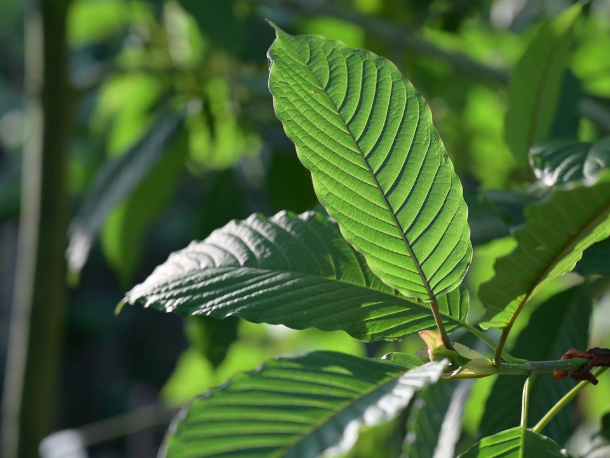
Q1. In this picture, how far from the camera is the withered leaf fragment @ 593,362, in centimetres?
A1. 37.1 cm

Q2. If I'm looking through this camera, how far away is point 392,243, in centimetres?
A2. 36.1 cm

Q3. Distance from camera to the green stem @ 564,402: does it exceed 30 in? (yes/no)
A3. no

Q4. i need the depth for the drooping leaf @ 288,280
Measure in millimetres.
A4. 390 mm

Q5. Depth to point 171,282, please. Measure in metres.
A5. 0.387 m

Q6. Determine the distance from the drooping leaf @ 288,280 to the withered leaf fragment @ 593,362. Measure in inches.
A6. 5.0 in

